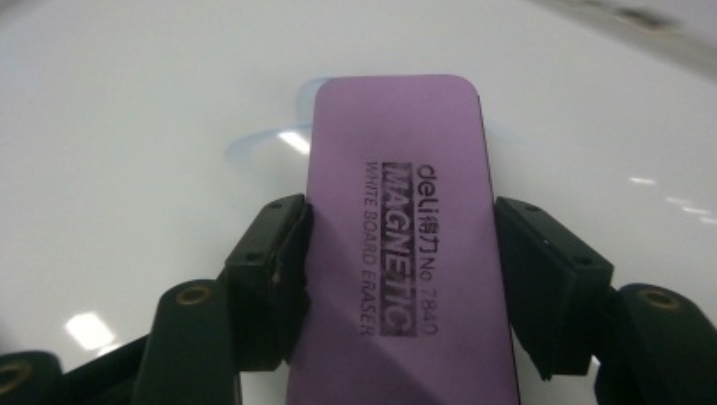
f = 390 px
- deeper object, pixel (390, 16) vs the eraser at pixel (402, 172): pixel (390, 16)
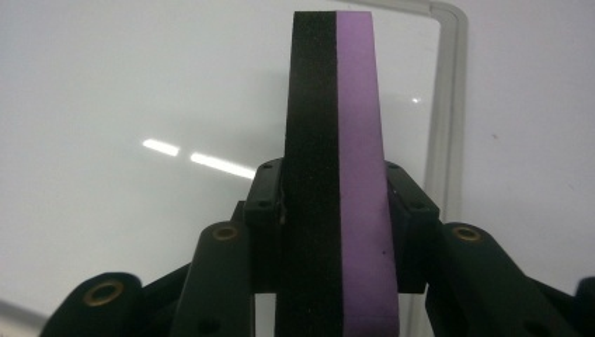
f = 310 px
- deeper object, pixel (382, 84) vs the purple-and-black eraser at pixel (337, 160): pixel (382, 84)
